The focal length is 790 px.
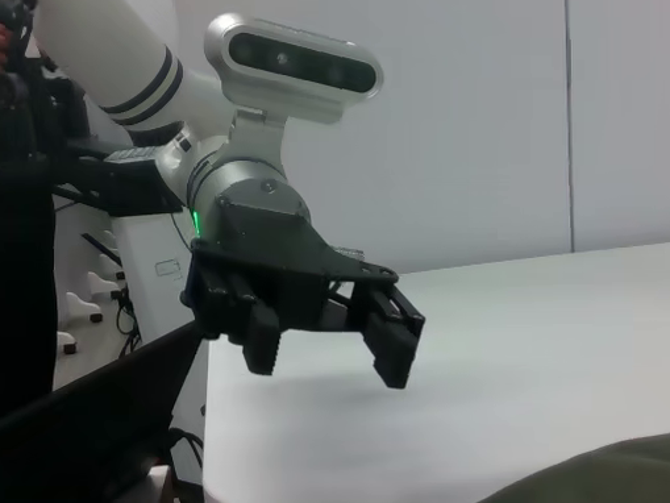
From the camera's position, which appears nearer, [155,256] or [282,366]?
[282,366]

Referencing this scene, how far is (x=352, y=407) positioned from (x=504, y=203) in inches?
16.02

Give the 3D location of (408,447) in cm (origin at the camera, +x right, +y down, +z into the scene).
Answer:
(4.1, 10.8, 44.4)

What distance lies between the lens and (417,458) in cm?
43.1

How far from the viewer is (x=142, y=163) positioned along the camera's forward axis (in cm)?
155.9

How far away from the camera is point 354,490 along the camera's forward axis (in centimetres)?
40.4

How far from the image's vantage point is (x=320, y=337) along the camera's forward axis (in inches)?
25.37

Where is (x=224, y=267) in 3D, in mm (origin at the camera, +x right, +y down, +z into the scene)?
(-50, 7, 365)

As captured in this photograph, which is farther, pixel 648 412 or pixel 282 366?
pixel 282 366

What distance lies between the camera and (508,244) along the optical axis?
852 mm

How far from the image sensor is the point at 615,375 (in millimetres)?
514

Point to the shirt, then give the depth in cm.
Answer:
(632, 491), 33.0 cm

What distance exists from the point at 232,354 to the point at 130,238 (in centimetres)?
102.6

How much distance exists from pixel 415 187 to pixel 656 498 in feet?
1.743

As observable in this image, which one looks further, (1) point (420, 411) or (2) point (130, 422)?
(2) point (130, 422)

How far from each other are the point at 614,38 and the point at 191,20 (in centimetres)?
42.8

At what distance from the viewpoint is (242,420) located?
500mm

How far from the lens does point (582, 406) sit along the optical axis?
18.75 inches
